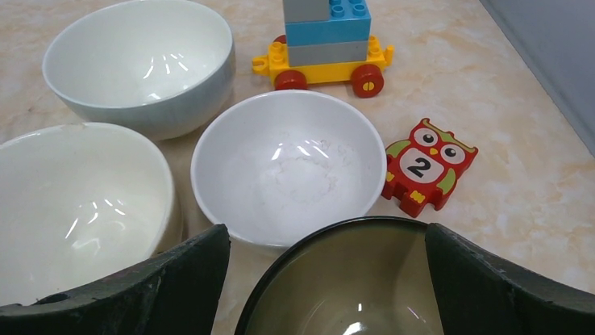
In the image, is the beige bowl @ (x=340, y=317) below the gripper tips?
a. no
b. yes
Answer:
b
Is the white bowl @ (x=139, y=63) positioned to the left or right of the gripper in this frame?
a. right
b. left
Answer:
b
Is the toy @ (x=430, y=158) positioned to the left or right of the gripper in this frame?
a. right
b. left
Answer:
a
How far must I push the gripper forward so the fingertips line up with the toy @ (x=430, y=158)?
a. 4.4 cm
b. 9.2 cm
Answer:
b
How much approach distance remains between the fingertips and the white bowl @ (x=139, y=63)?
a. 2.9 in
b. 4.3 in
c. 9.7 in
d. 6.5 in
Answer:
d
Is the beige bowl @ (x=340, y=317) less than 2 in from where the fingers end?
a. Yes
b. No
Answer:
b
